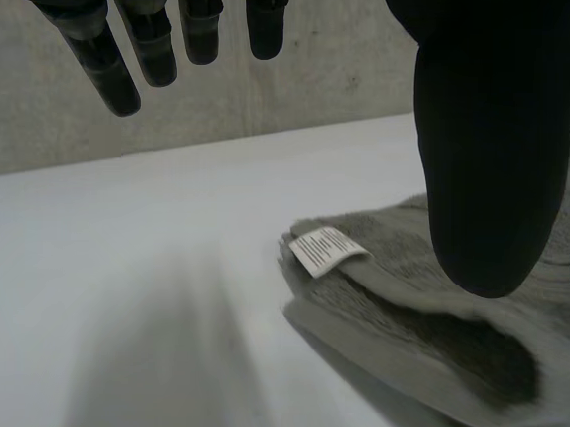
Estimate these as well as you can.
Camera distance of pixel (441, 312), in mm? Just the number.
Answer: 223
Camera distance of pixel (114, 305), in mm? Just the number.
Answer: 274
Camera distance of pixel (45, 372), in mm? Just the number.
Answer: 221
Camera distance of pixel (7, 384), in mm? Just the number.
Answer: 214
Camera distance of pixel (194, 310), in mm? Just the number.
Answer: 264
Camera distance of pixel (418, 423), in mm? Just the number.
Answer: 179
